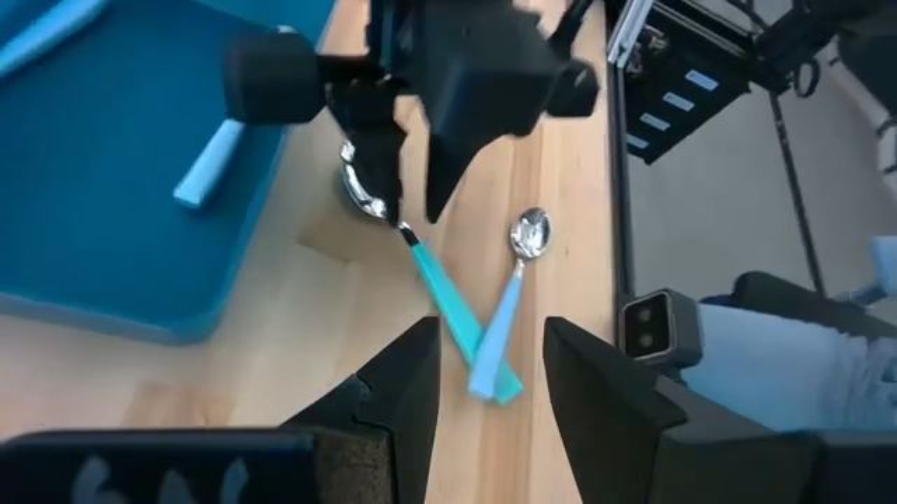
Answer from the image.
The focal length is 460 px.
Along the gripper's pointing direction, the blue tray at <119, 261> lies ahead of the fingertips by 0.118 m.
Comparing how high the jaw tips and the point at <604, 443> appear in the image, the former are higher.
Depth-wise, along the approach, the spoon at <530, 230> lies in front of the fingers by 0.217 m.
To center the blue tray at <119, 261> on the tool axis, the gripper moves 0.181 m left and 0.025 m down.
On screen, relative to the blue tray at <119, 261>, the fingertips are lower.
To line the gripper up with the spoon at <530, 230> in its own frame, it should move 0.045 m right and 0.039 m down.
